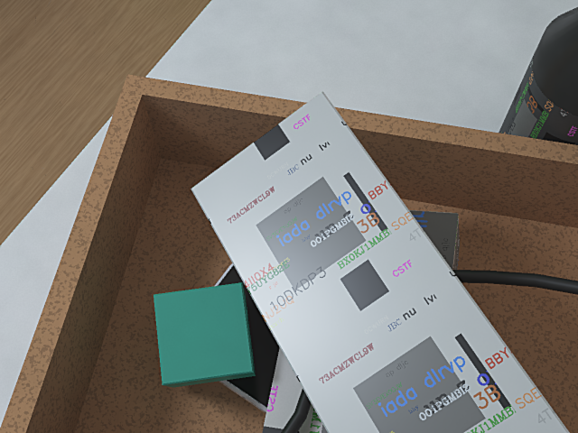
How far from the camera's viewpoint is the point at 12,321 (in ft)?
1.50

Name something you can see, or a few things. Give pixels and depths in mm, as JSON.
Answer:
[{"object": "cube", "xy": [203, 336], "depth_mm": 388}]

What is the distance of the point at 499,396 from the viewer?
28.5 centimetres

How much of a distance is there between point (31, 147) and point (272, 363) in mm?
954

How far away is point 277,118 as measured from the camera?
435 millimetres

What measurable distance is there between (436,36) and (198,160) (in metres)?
0.20

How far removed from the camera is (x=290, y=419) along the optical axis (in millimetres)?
374

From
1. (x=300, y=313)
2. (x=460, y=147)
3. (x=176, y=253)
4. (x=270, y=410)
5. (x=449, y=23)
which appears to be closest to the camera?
(x=300, y=313)

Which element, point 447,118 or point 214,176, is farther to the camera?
point 447,118

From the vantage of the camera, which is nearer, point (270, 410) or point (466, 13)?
point (270, 410)

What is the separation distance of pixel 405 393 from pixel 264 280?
0.262 feet

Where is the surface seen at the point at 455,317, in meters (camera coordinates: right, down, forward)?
(0.066, 0.040, 0.299)

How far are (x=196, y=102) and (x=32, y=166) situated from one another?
89.1cm

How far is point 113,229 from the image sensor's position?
0.43 m

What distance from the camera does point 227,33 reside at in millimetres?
556

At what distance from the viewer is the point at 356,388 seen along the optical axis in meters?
0.30

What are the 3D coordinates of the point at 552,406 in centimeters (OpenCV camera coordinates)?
(15.0, 10.9, 42.9)

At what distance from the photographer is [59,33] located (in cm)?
137.3
